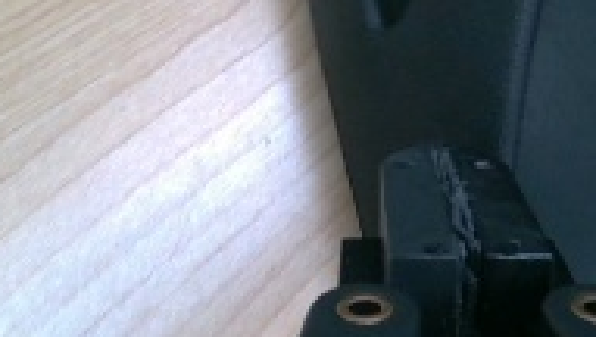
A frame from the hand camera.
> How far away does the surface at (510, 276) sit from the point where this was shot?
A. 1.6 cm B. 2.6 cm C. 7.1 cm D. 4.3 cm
C.
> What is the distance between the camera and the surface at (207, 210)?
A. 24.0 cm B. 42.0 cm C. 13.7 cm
C.
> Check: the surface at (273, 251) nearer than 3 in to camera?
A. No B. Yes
A.
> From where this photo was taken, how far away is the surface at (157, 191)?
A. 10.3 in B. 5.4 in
B.
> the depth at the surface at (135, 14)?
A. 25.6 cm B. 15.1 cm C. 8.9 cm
B.
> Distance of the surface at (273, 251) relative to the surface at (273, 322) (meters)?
0.014 m
